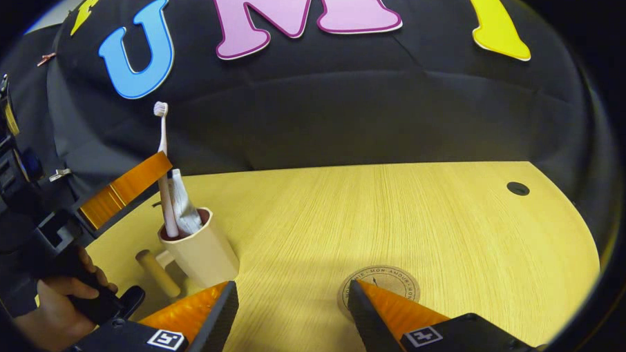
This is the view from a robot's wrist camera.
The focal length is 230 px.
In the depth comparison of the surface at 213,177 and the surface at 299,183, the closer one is the surface at 299,183.
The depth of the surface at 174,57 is fourteen inches.
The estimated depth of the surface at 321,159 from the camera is twenty inches.
